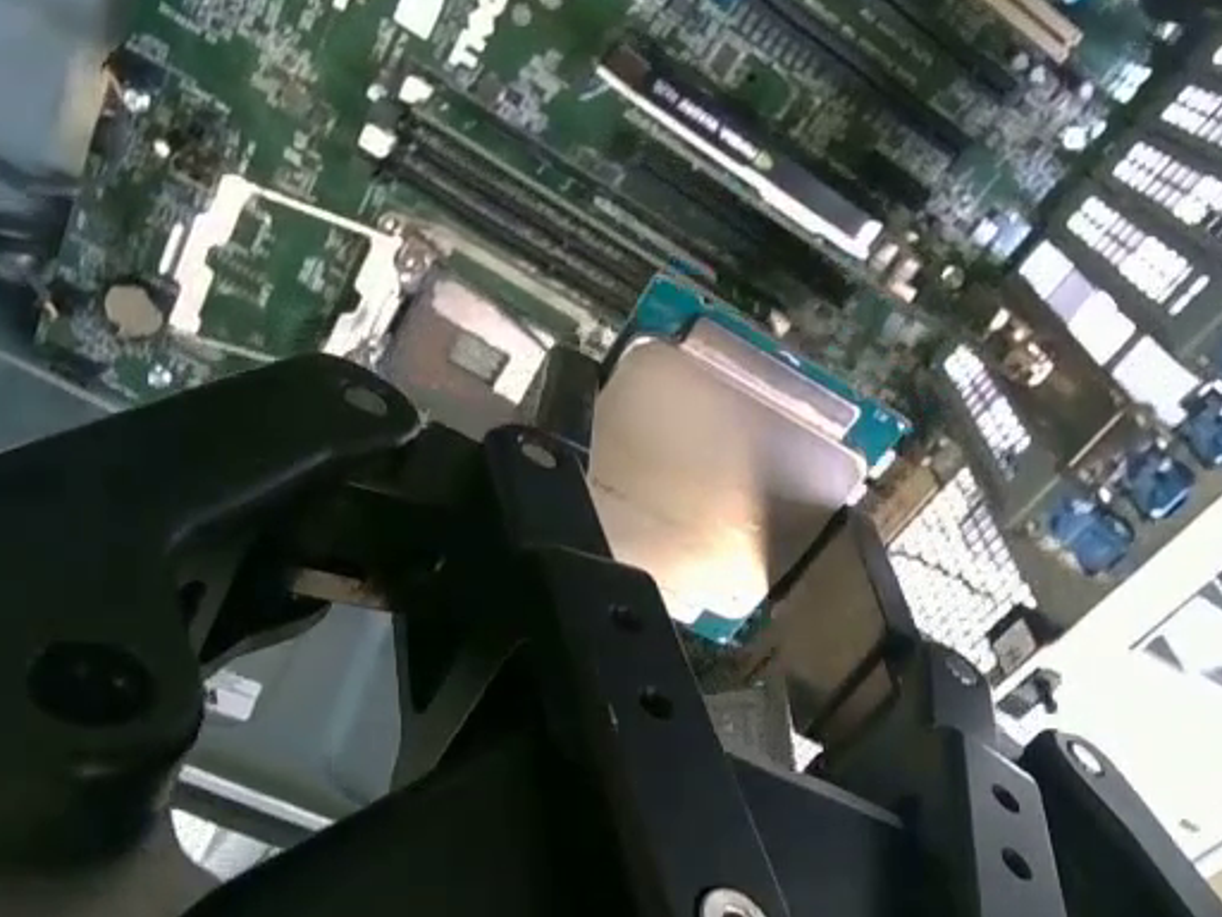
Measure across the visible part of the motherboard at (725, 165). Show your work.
Actual size ≈ 33.2 cm
Endpoints: (89, 165), (1070, 165)
Apparent size = 1070 - 89 = 981 px
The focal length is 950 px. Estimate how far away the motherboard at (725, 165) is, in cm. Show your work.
Depth = focal length · actual size / apparent size = 950 · 33.2 / 981 = 32.2 cm
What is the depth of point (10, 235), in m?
0.34
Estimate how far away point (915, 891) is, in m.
0.08
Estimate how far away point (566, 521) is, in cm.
9.9
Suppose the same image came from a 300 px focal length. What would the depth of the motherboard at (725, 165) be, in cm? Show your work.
Depth = focal length · actual size / apparent size = 300 · 33.2 / 981 = 10.2 cm
